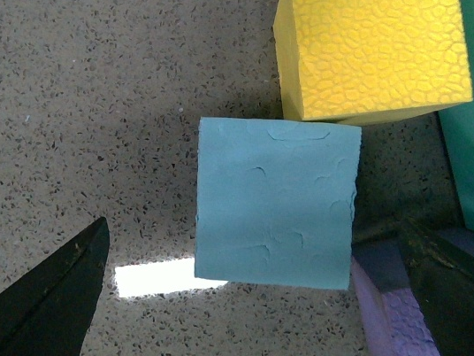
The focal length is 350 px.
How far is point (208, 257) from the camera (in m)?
0.116
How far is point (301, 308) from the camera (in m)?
0.171
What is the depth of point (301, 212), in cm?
11.4
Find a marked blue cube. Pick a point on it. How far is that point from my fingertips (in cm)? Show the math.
Where the fingertips would meet: pixel (245, 227), depth ≈ 10.0 cm
Marked blue cube: pixel (277, 178), depth ≈ 11.5 cm
Forward = object depth - fingertip depth = 11.5 - 10.0 = 1.5 cm
Right of the fingertips ≈ 1.1 cm
Down from the fingertips ≈ -1.3 cm
Distance = √(forward² + right² + down²) = √(1.5² + 1.1² + (-1.3)²) = 2.3 cm
